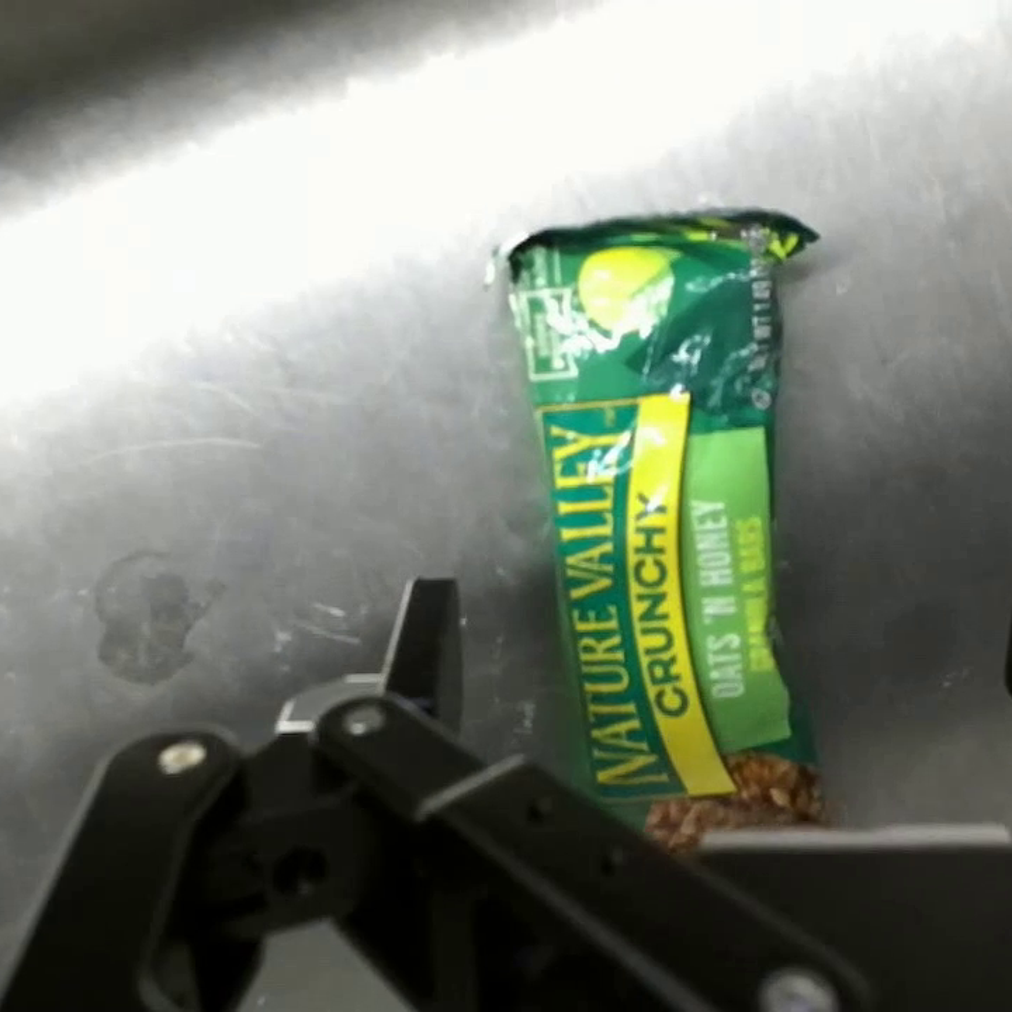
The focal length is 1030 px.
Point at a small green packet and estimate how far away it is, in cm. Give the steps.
Location: (641, 293)
Endpoints: (661, 218), (663, 799)
Size in pixels = sqrt((663 - 661)^2 + (799 - 218)^2) = 581 px
Actual size ≈ 9.3 cm
Depth = focal length * actual size / size in pixels = 1030 * 9.3 / 581 = 16.5 cm
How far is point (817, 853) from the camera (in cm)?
9.2
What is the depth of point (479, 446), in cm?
18.4
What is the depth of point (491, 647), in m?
0.19
